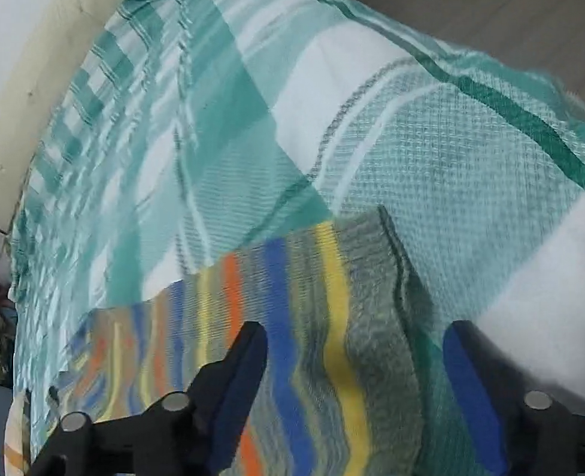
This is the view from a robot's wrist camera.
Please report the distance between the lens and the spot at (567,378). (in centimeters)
The spot at (567,378) sits about 6.7 centimeters away.
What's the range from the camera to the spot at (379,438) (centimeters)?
It's roughly 10.7 centimeters from the lens.
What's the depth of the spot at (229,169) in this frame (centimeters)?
Roughly 23.8 centimeters from the viewpoint.
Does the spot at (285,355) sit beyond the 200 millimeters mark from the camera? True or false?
False
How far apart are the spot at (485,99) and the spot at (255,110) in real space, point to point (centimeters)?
approx 16.0 centimeters
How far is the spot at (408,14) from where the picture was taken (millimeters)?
The depth is 911 millimeters.
